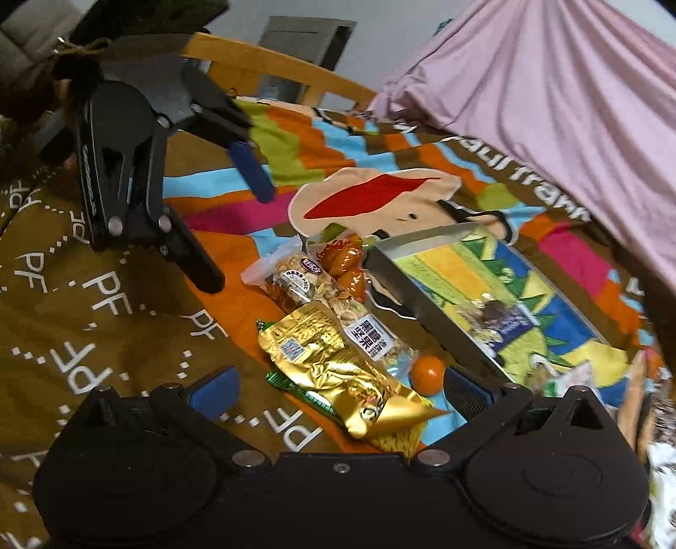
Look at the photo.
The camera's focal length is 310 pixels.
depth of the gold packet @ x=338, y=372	18.6 centimeters
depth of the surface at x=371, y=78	115.3 centimeters
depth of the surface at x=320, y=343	19.8 centimeters
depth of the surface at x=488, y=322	32.2 centimeters
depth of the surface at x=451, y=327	28.4 centimeters
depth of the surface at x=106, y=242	10.4 centimeters
